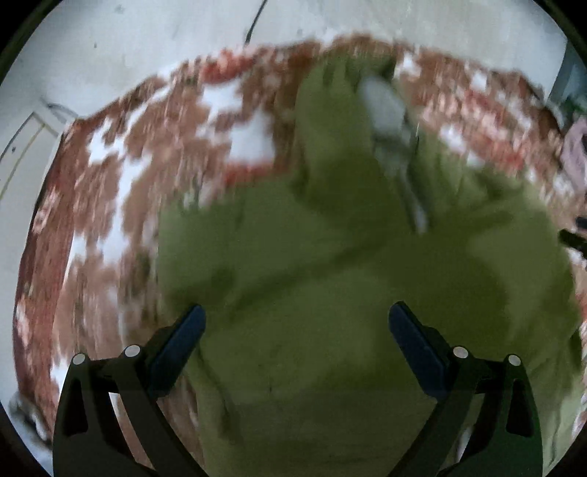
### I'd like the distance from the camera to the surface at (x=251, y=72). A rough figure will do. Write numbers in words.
Fifteen inches.

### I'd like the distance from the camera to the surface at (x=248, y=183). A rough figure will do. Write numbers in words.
Ten inches.

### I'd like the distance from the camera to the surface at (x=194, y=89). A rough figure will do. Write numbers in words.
Fourteen inches.

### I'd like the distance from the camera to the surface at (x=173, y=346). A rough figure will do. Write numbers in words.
Three inches.

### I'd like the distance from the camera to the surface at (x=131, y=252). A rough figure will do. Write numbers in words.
Nine inches.

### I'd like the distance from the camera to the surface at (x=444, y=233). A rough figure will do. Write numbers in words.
Nine inches.

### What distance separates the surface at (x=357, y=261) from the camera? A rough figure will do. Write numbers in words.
Eight inches.

